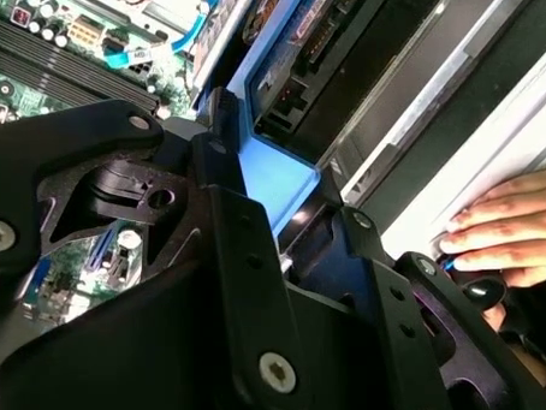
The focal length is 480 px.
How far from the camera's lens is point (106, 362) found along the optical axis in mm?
62

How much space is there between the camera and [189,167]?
0.361 ft

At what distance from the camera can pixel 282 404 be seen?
0.206 ft

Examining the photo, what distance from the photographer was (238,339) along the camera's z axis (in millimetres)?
67

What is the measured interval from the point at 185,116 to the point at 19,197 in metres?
0.279

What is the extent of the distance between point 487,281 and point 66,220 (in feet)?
1.367

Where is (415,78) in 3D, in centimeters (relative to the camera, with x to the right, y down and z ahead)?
(6.0, -5.3, 20.3)

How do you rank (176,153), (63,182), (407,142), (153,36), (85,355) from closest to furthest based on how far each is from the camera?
(85,355) → (63,182) → (176,153) → (407,142) → (153,36)

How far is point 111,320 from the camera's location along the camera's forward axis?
0.068m

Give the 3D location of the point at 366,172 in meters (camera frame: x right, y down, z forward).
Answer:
(0.040, -0.014, 0.211)

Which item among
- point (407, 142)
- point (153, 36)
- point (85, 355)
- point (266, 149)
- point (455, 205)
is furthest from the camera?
point (455, 205)

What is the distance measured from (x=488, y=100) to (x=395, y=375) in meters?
0.144

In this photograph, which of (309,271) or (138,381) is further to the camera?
(309,271)

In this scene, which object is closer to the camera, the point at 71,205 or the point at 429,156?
the point at 71,205

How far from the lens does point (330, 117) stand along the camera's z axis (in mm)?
147

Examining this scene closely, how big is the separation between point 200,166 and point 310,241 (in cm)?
4.2

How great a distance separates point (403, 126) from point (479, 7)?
5.2cm

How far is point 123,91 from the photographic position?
1.050 ft

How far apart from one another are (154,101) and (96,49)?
0.169 ft

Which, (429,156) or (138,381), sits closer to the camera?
(138,381)

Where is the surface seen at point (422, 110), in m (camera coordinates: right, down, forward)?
(0.060, -0.038, 0.195)

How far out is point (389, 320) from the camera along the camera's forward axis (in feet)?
0.294

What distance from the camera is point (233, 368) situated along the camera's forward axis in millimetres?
63
